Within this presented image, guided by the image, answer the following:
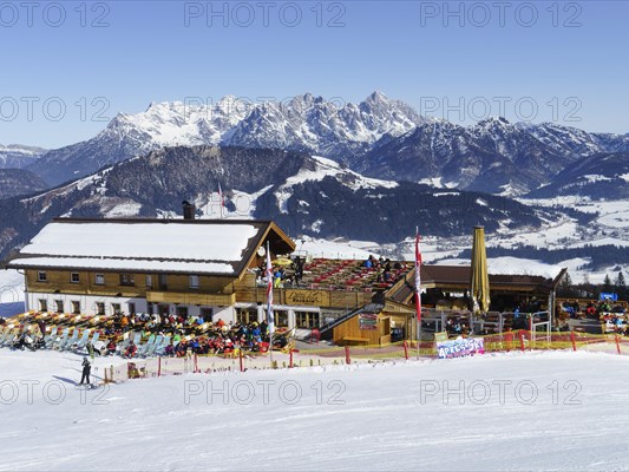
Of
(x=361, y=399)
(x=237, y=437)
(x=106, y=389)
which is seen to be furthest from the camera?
(x=106, y=389)

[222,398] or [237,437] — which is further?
[222,398]

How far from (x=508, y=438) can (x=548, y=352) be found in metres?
13.3

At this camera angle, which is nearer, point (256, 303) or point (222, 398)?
point (222, 398)

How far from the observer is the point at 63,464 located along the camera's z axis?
15007mm

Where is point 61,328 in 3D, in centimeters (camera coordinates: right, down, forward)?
(-1406, 516, 3534)

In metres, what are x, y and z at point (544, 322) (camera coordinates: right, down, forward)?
(10.56, 3.99, 29.66)

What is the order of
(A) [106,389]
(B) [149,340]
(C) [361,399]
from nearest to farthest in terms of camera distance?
(C) [361,399], (A) [106,389], (B) [149,340]

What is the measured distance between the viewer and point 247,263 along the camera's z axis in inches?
1413

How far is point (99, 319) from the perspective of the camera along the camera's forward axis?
121ft

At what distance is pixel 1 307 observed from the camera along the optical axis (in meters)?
47.6

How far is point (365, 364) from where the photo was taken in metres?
26.3

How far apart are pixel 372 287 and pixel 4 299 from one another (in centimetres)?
3272

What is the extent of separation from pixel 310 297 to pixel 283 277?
12.0ft

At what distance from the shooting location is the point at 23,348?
3415cm

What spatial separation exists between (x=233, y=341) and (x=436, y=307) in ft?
38.9

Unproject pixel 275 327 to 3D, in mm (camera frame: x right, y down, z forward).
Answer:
(-2122, 4980, 34804)

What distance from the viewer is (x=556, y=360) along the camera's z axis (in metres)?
25.1

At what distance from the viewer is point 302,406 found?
63.8 feet

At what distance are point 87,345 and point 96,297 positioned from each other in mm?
9668

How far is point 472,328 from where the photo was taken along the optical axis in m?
31.2

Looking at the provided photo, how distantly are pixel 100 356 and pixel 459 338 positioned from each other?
17533mm

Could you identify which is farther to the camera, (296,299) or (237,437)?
(296,299)
